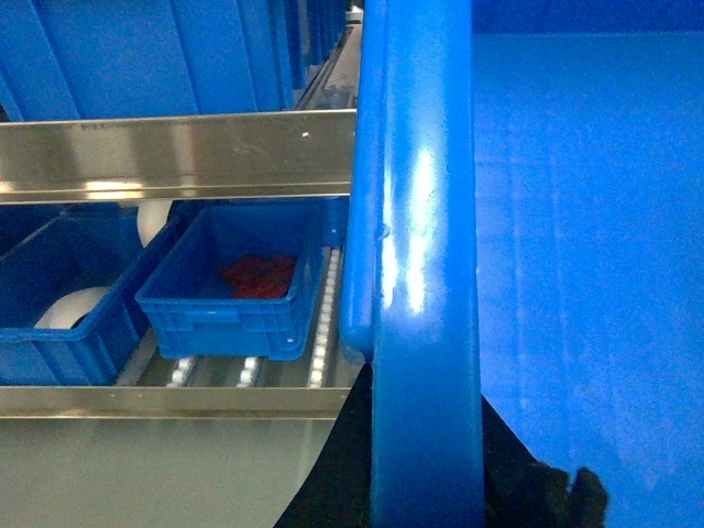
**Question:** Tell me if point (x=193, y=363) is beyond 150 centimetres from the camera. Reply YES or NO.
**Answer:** NO.

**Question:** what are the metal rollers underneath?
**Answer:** they're under the crates on the lower level of the metal frame.

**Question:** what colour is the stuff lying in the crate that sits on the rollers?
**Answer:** it's dark red.

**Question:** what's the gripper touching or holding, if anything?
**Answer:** the rim of a big blue container, it seems

